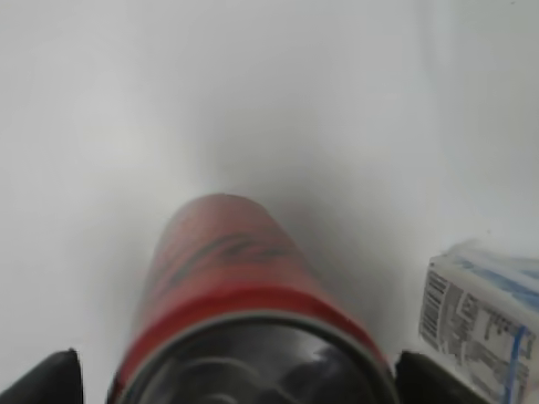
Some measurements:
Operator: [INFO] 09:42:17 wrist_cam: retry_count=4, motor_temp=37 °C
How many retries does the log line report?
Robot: The log line reports 4 retries.
Operator: What side-to-side motion aligns the claw with the white-and-blue milk carton at pixel (508, 338)? Reply in plain English.
Robot: Probably 3.4 inches to the right.
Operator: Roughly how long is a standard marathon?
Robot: A marathon is about 42.2 kilometres long.
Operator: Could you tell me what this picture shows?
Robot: A red cylindrical object with a dark, shiny end facing the camera sits between two black gripper fingertips over a white surface, with part of a white and blue package with a barcode at the right.
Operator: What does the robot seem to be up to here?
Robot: It seems to be picking up or placing something on a white surface.
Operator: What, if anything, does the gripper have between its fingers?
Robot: A red cylindrical object
Operator: How much more must the gripper move forward for its fingers to be level with the white-and-blue milk carton at pixel (508, 338)? Reply in plain English.
Robot: About 2.1 inches.
